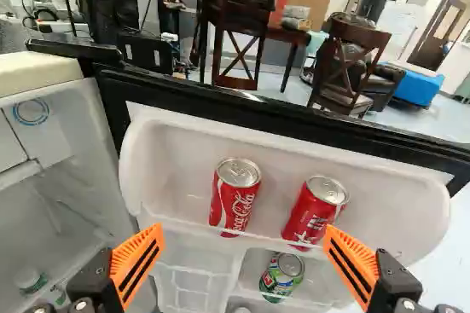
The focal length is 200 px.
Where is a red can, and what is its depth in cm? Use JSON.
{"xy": [236, 177], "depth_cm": 23.7}
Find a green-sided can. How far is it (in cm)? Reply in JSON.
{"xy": [284, 274], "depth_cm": 36.0}
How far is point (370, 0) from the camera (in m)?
3.10
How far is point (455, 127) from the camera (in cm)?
320.8
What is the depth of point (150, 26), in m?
1.47
